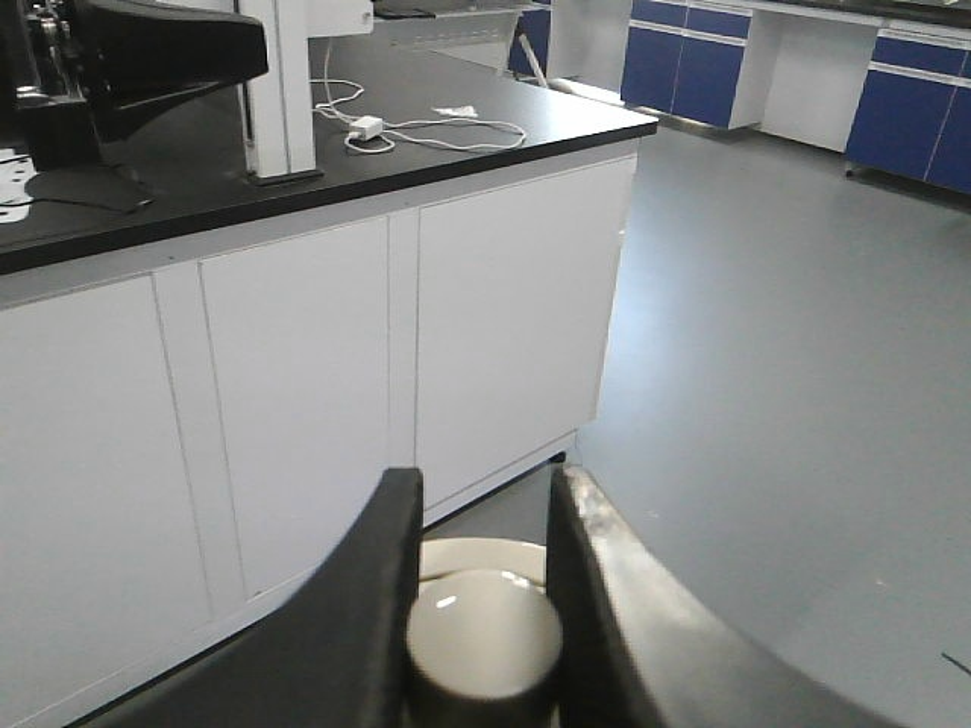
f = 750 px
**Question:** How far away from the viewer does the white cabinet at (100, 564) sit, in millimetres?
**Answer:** The distance from the camera to the white cabinet at (100, 564) comes out to 1102 mm.

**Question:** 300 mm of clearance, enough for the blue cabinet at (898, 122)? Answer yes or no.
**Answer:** no

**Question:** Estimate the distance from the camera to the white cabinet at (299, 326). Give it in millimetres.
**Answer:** The range from the camera to the white cabinet at (299, 326) is 1165 mm.

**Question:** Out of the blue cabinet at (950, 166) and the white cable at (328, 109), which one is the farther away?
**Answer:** In terms of distance to the camera, between the blue cabinet at (950, 166) and the white cable at (328, 109) the larger belongs to the blue cabinet.

